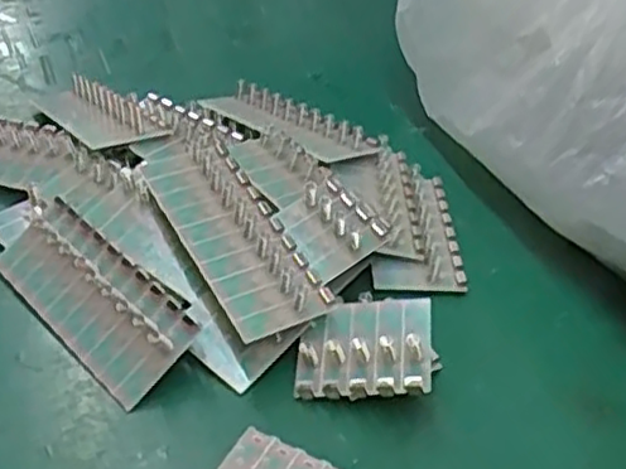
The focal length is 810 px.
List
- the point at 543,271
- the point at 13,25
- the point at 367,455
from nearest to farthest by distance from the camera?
the point at 367,455 → the point at 543,271 → the point at 13,25

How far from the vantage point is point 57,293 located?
261 mm

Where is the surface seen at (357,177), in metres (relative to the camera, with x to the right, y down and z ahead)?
(0.017, -0.022, 0.313)

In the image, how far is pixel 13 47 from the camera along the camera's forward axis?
16.12 inches

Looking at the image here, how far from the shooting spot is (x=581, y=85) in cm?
26.1

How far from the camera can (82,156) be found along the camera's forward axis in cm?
29.6

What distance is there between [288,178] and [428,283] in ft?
0.205

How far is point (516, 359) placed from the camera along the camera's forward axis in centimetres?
25.8

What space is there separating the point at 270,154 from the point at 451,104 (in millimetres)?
80

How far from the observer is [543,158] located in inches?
10.96

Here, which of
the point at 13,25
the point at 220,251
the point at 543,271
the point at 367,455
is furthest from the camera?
the point at 13,25

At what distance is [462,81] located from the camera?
0.322 metres

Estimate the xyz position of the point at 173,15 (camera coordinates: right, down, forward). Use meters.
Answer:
(-0.077, -0.121, 0.452)

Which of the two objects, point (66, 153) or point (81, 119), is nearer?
point (66, 153)

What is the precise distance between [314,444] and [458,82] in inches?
6.43

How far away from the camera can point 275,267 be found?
0.833ft

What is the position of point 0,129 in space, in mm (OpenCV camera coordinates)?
(-124, -42, 323)

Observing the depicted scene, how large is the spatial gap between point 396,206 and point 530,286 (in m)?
0.057

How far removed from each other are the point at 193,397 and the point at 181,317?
2.4 centimetres

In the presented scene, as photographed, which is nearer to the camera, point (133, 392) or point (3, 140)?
point (133, 392)

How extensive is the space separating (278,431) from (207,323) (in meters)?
0.042

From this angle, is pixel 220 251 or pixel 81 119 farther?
pixel 81 119

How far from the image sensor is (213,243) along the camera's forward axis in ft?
0.850
